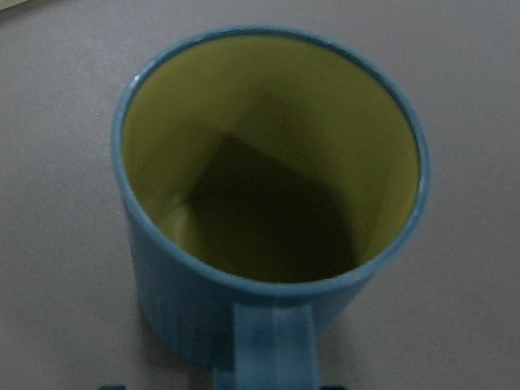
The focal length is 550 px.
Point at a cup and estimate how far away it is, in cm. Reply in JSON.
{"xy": [271, 153], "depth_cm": 20.5}
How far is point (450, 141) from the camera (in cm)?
26.4
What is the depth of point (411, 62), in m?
0.296
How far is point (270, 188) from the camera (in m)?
0.220
